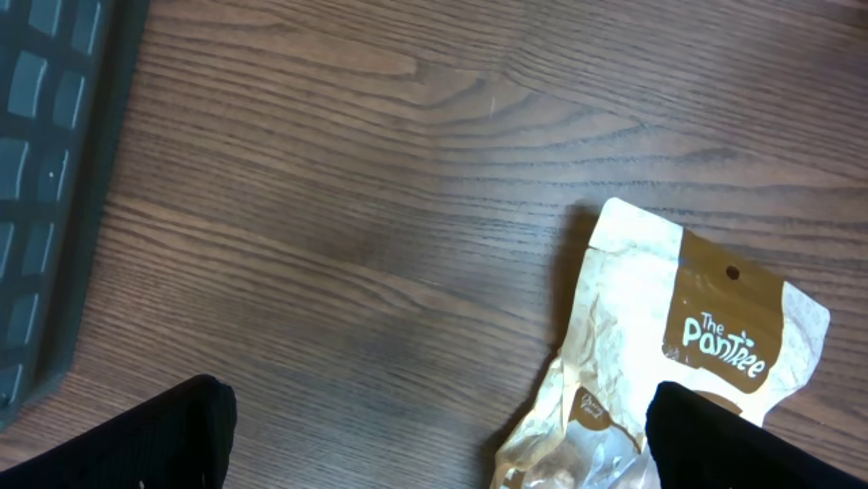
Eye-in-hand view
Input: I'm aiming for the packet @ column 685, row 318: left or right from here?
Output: right
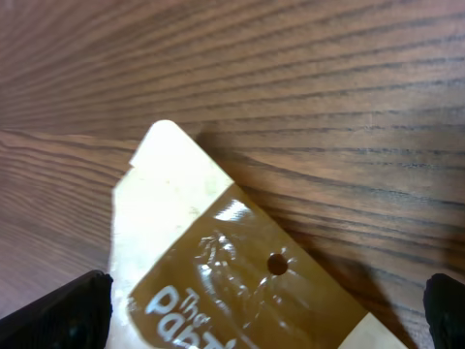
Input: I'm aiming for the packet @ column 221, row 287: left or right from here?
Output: left
